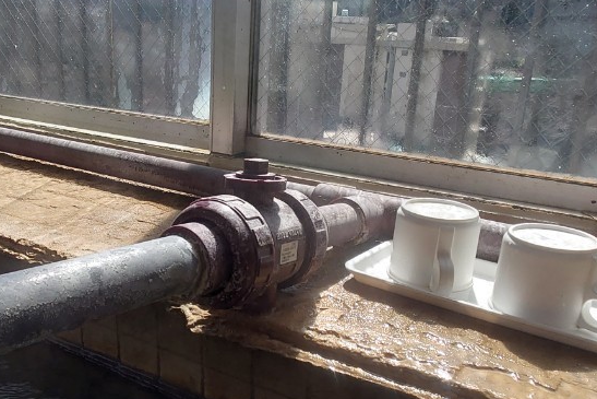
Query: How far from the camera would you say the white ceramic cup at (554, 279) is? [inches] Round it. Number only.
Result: 22
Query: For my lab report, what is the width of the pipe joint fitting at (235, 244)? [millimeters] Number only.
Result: 90
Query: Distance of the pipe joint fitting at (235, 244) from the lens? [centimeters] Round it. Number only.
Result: 56
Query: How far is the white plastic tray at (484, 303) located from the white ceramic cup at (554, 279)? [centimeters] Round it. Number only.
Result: 7
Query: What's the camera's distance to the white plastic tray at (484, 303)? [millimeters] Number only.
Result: 606
